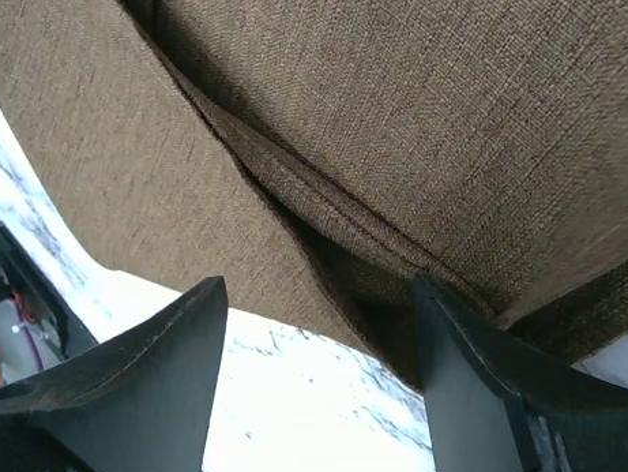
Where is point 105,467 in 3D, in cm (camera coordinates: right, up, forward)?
(-2.8, -3.1, 7.4)

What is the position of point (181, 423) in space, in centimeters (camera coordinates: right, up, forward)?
(-2.6, -3.7, 10.7)

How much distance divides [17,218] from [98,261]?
0.218m

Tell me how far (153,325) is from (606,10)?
101 millimetres

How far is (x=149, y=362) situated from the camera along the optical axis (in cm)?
9.1

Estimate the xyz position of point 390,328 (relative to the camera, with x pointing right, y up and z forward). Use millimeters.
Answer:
(22, -26, 154)

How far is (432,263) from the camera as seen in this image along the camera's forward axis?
0.452ft

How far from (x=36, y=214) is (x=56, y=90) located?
0.681 feet

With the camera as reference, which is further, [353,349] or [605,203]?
[353,349]

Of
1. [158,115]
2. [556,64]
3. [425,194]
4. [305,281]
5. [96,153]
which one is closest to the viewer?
[556,64]

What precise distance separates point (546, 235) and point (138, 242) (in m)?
0.179

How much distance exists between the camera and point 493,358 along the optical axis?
87 millimetres

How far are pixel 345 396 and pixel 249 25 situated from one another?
13.6cm

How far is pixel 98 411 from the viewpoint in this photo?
72 mm

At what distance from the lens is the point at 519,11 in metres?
0.097

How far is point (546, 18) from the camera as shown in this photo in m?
0.095

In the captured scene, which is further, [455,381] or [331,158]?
[331,158]

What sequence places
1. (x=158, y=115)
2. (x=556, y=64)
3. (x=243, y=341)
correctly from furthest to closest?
(x=243, y=341) > (x=158, y=115) > (x=556, y=64)

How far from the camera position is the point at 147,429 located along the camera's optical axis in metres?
0.089

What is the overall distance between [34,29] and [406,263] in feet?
0.578

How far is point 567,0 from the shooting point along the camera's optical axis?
0.091m

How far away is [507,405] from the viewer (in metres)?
0.067

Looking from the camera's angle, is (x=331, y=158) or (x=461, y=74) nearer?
(x=461, y=74)
